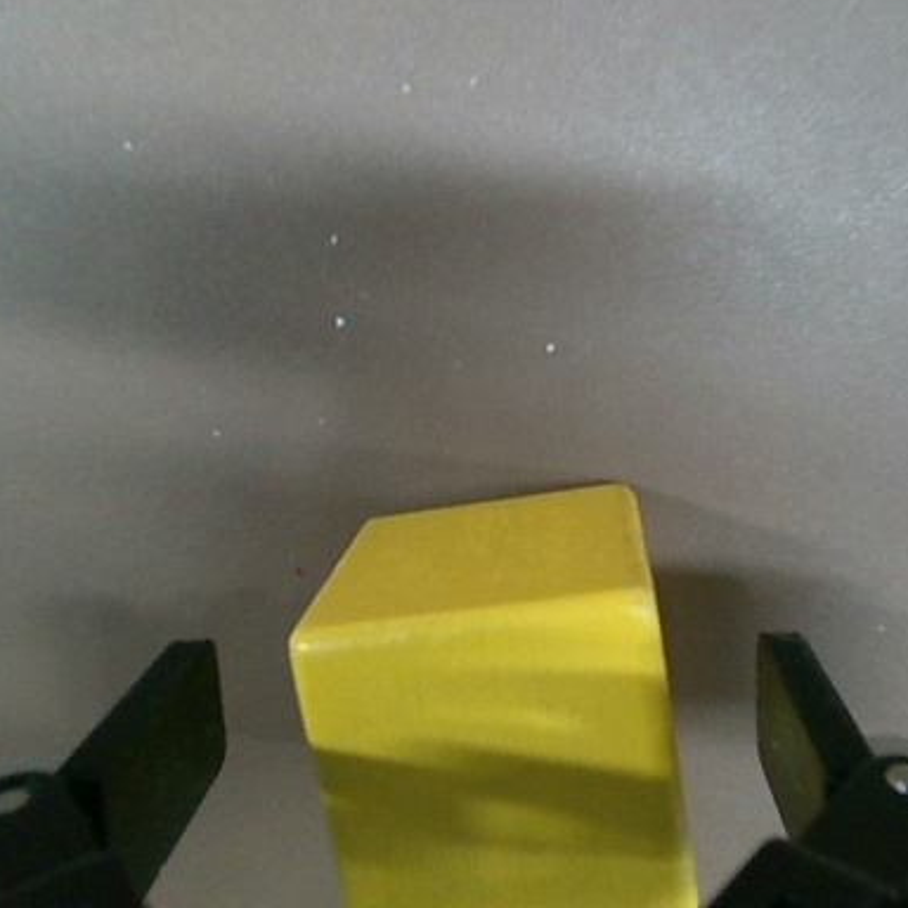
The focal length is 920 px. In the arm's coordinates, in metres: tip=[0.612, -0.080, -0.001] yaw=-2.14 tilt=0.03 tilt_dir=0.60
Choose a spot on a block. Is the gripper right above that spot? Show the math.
Block: at (502, 682)
Going straight down, the gripper lands at: (491, 677)
Gap right in the image ≈ 0.005 m
Gap up in the image ≈ 0.018 m
Image right, in the arm's axes = (cos(yaw), sin(yaw)) = (cos(-2.14), sin(-2.14)) = (-0.539, -0.842)
Image up, in the arm's axes = (-sin(yaw), cos(yaw)) = (0.842, -0.539)
Move = gap right × image right + gap up × image up = 0.005 × (-0.539, -0.842) + 0.018 × (0.842, -0.539) = (0.012, -0.014) m
Goal = tip + move = (0.612, -0.080) + (0.012, -0.014) = (0.624, -0.094) m
Distance to move = √(0.012² + (-0.014)²) = 0.018 m
Lined up (within 0.02 m)? 0.018 < 0.02, so yes
